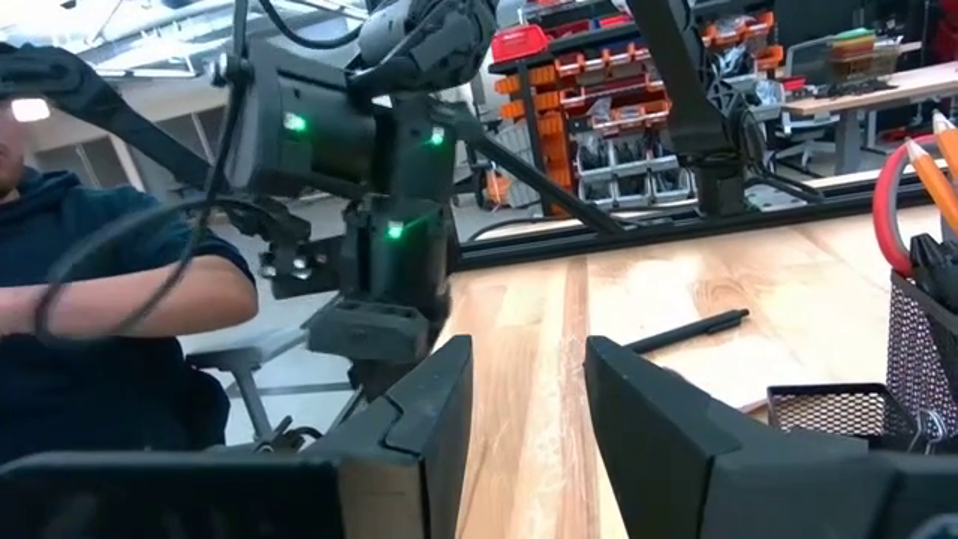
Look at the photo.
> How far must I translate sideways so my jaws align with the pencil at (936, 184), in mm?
right: 191 mm
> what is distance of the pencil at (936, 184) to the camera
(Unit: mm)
around 212 mm
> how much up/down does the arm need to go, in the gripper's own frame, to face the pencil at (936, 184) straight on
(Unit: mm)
up: 17 mm
